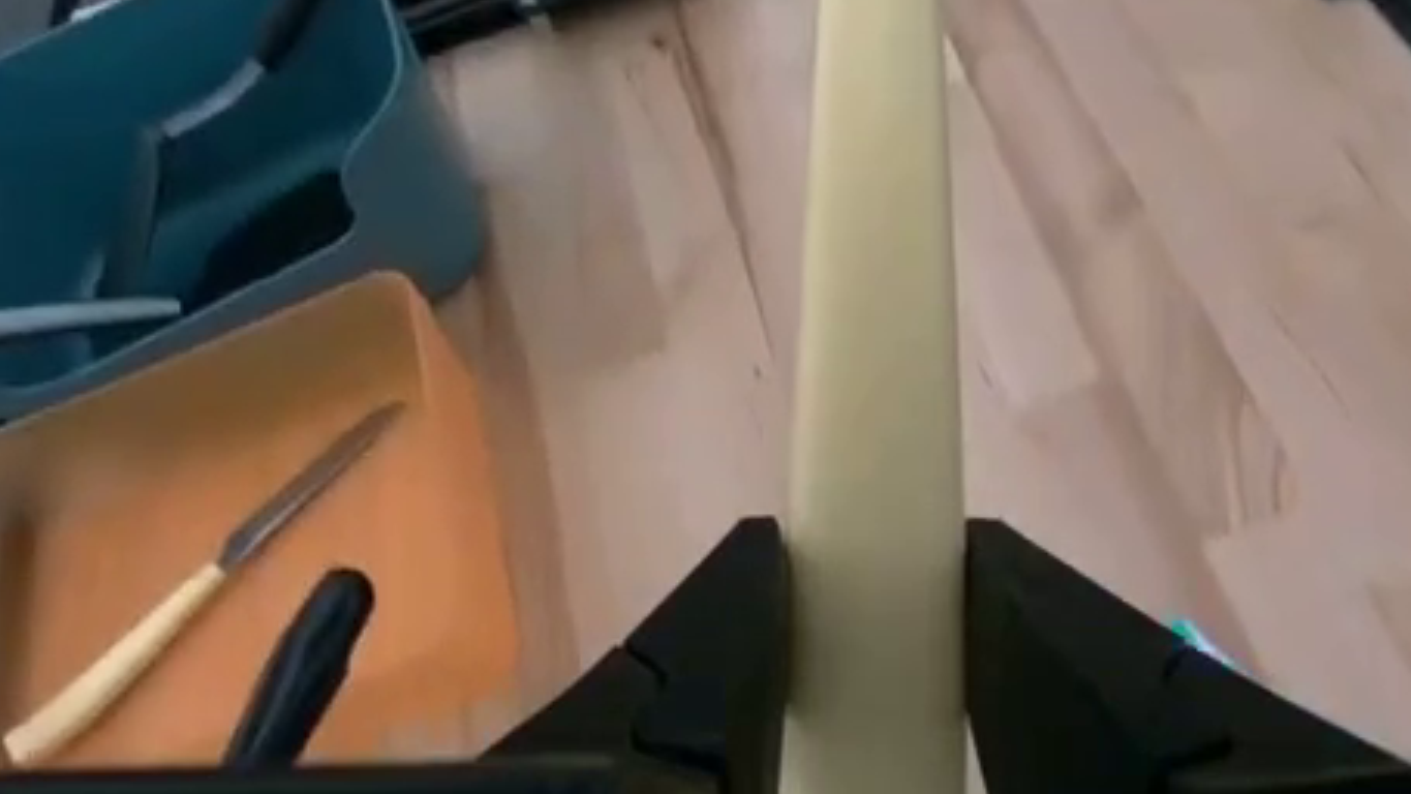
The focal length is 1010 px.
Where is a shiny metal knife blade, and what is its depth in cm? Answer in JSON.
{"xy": [345, 451], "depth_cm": 48.4}
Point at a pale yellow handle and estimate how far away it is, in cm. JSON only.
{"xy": [69, 714], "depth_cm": 43.5}
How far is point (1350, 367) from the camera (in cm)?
40.6
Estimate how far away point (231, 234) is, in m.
0.557
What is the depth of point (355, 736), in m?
0.414
